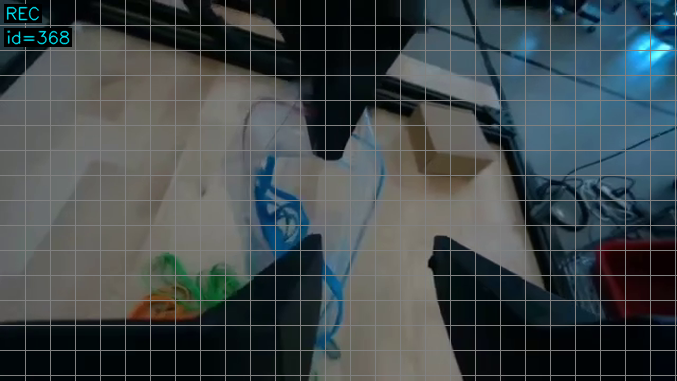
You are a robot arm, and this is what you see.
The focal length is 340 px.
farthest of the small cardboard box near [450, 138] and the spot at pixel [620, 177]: spot at pixel [620, 177]
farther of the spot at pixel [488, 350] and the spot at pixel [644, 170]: spot at pixel [644, 170]
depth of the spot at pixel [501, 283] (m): 0.07
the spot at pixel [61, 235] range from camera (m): 0.33
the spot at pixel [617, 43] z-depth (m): 3.87
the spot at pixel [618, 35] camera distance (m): 4.05
